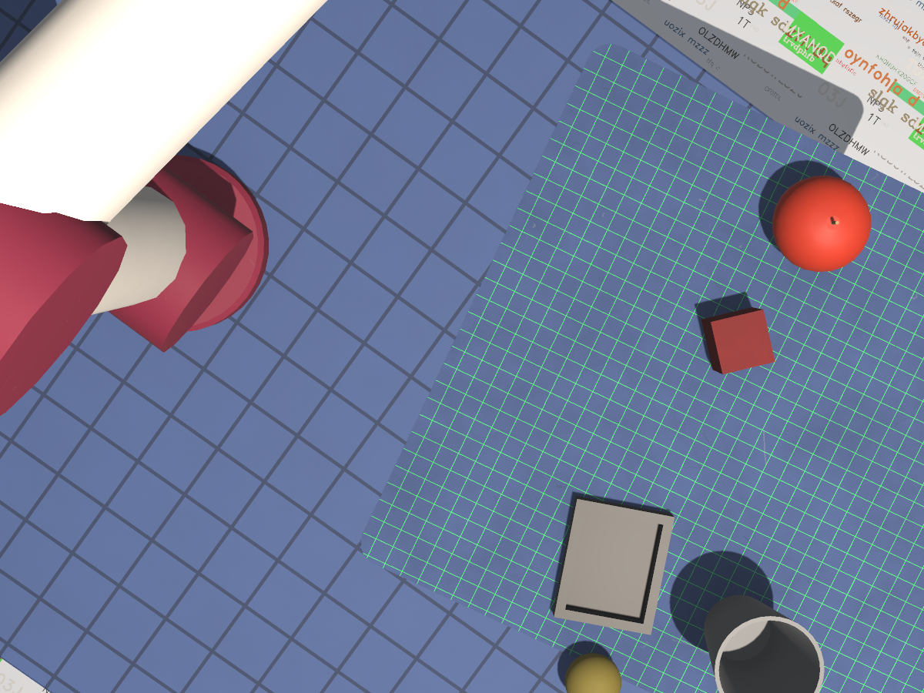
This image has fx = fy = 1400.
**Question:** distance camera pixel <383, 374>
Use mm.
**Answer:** Around 1067 mm.

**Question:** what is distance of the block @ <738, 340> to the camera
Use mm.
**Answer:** Around 1026 mm.

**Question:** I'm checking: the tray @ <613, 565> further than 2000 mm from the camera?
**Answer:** No.

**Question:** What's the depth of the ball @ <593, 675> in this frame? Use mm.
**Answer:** Around 1043 mm.

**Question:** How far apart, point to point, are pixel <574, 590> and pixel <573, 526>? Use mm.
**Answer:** Around 54 mm.

